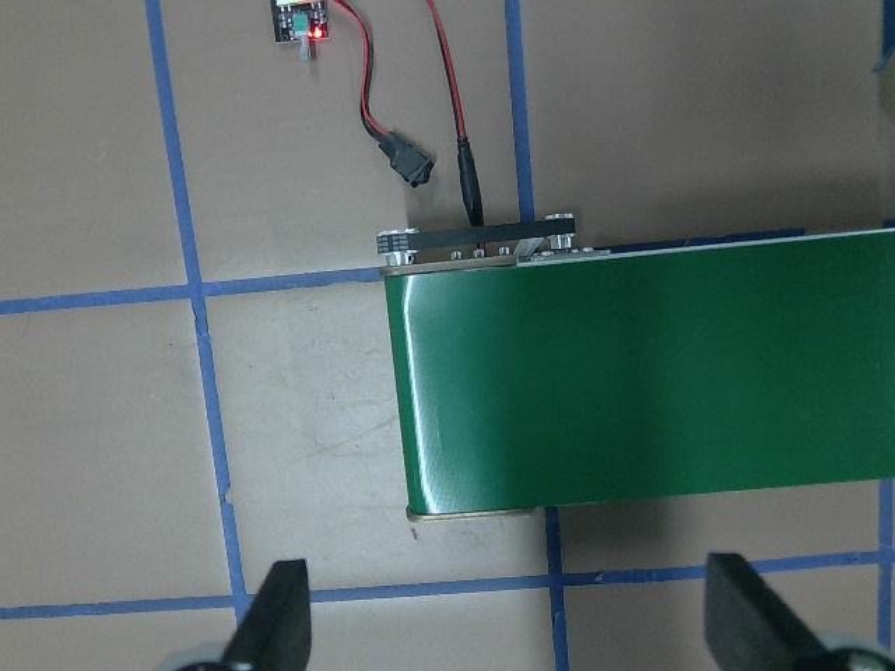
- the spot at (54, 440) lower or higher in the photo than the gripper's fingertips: higher
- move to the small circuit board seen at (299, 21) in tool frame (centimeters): left: 11.3, then up: 23.3, then forward: 28.9
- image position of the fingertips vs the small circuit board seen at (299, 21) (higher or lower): lower
